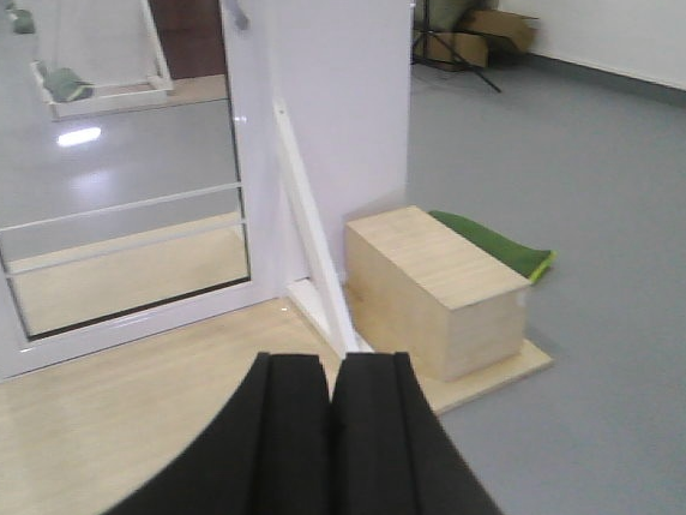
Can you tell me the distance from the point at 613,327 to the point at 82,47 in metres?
1.45

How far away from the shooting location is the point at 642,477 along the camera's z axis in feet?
3.90

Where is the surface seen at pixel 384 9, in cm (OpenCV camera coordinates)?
(10.4, -62.5, 148.2)

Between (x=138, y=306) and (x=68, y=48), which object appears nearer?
(x=68, y=48)

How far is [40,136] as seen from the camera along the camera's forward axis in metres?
1.23

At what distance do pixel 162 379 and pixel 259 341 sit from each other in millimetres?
253

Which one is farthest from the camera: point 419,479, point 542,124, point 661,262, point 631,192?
point 542,124

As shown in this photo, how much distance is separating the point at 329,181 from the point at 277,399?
1511mm

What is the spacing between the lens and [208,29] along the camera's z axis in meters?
1.30

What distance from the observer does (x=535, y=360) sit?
145.9cm

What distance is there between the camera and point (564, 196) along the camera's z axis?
2.35 meters

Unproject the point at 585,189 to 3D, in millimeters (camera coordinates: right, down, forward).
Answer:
(979, -276, 2407)

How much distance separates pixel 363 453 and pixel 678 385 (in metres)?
1.55

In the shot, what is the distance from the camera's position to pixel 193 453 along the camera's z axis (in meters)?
0.09

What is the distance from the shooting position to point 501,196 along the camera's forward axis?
7.763ft

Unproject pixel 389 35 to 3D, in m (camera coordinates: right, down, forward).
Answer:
(0.119, -0.572, 1.518)

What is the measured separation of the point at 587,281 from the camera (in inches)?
71.01

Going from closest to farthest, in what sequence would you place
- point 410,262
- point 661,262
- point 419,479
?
point 419,479 → point 410,262 → point 661,262

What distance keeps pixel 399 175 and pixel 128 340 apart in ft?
2.84

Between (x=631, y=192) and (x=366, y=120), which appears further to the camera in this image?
(x=631, y=192)

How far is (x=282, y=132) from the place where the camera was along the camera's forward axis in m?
1.43

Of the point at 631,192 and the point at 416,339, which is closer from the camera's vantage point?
the point at 416,339

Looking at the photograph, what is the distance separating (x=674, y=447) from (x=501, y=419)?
34.5 centimetres
